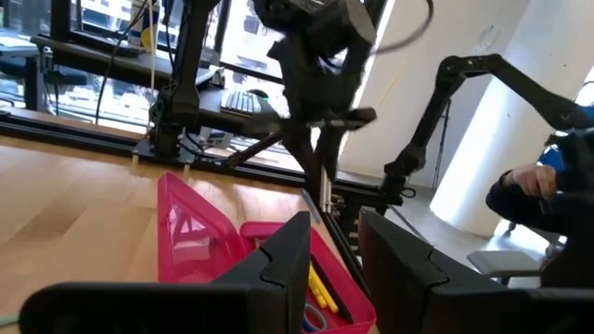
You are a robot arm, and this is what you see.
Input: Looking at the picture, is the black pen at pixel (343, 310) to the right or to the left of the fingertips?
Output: Right
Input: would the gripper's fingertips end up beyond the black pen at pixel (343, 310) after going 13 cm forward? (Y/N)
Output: N
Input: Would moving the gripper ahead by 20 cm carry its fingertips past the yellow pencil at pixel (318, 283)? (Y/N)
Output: N
